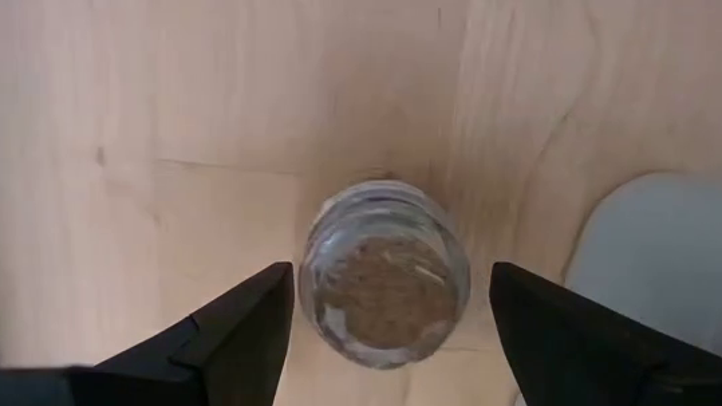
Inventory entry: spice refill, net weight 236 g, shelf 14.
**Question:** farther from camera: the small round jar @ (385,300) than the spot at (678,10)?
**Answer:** No

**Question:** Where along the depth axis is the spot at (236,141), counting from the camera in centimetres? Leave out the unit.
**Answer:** 13.9

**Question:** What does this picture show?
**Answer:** It shows a clear container with something brown in it, on a wooden surface between two black gripper fingers.

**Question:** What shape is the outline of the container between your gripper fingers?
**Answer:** It is round.

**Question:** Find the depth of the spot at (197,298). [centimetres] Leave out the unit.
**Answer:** 15.2

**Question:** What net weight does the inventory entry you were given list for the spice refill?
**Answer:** The entry lists a net weight of 236 g.

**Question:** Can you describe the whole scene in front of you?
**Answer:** I'm looking down at a light wooden surface with a clear container of brown contents near the middle. My two dark gripper fingers are on either side of it. A pale grey object with a rounded corner is partly visible at the right edge.

